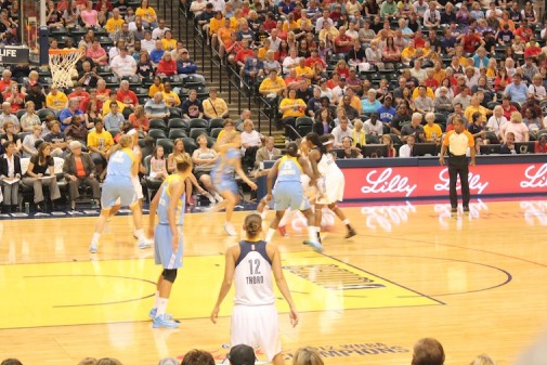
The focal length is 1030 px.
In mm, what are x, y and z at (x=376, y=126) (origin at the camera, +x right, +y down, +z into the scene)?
(2354, -1289, 23671)

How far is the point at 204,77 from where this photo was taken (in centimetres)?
2611

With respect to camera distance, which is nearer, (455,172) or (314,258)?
(314,258)

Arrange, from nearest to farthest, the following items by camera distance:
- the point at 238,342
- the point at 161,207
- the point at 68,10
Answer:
the point at 238,342 → the point at 161,207 → the point at 68,10

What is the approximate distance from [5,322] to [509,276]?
6.81 m

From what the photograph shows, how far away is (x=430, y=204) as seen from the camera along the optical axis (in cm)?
2196

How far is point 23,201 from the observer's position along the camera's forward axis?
20.9 meters

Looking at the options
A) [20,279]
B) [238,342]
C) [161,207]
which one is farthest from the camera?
[20,279]

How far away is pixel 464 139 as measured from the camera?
1992 cm

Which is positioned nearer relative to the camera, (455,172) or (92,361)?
(92,361)

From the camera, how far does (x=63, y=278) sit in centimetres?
1383

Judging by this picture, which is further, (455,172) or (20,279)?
(455,172)

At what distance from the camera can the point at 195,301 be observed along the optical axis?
12598 mm

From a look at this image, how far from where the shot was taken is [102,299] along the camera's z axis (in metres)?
12.6

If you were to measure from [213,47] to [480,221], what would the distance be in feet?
33.3

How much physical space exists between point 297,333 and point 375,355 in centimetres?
132

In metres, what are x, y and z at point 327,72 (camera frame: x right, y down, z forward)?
(1.40, -2.85, 26.68)

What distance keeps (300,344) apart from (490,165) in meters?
13.7

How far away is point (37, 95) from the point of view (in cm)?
2215

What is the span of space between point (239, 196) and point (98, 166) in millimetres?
3149

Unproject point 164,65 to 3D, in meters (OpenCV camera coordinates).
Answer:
(-2.63, -2.81, 24.75)

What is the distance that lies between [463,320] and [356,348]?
1.86m

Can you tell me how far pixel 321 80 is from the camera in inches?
1004
